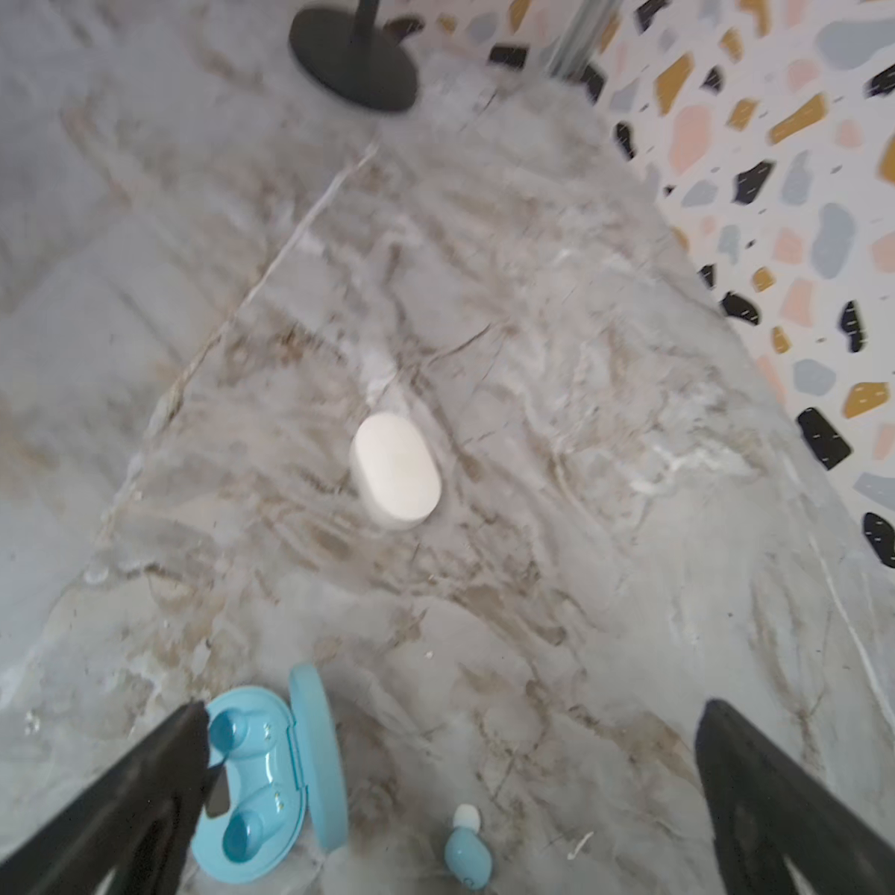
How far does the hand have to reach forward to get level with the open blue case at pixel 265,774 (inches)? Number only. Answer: 2.2
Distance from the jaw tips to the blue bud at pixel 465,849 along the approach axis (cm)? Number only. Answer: 5.5
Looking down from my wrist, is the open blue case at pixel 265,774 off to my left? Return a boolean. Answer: True
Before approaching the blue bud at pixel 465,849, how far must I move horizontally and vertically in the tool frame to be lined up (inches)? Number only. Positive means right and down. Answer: 0.1, 5.9
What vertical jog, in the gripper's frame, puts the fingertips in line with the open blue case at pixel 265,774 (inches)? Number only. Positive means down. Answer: 4.0
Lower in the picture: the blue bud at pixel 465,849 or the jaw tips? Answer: The blue bud at pixel 465,849
